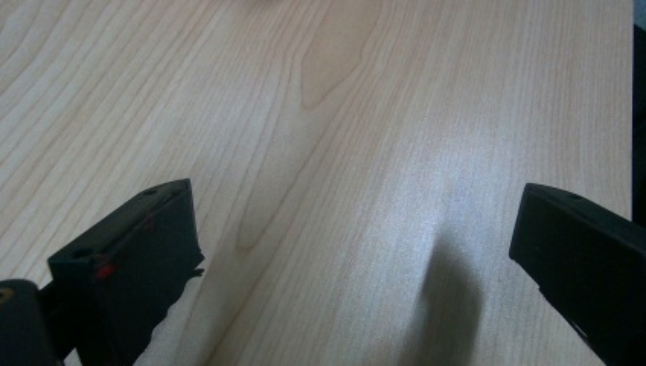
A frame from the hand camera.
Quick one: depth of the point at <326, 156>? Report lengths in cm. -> The point at <326, 156> sits about 12.2 centimetres away.
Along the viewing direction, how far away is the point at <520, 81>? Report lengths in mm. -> The point at <520, 81> sits about 140 millimetres away.
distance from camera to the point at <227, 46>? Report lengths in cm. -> The camera is 13.8 centimetres from the point at <227, 46>.
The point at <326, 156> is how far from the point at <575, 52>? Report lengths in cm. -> I get 12.5 centimetres.
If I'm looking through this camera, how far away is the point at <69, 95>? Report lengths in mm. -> Estimated at 125 millimetres.
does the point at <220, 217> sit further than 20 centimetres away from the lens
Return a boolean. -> False
